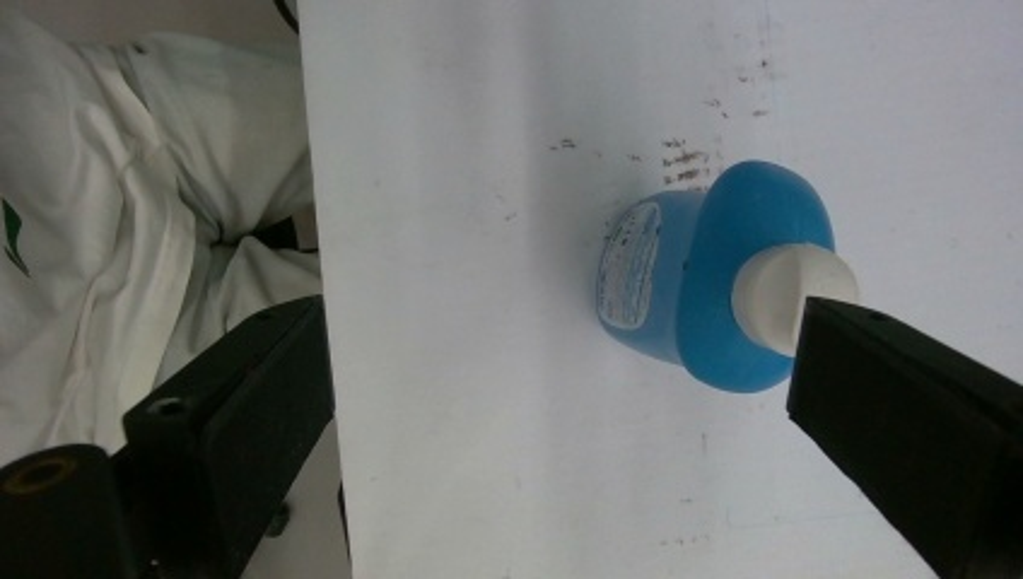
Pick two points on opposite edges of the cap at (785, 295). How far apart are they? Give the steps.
Physical span: about 3.3 cm
Edges: (743, 330), (836, 254)
Span in pixels = sqrt((836 - 743)^2 + (330 - 254)^2) = 120 px
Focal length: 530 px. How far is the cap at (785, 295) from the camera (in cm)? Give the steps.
Depth = focal length * physical span / span in pixels = 530 * 3.3 / 120 = 14.6 cm
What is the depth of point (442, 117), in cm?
32.9
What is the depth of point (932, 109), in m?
0.336
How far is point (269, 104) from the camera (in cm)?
44.6
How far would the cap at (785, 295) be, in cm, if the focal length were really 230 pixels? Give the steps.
Depth = focal length * physical span / span in pixels = 230 * 3.3 / 120 = 6.3 cm
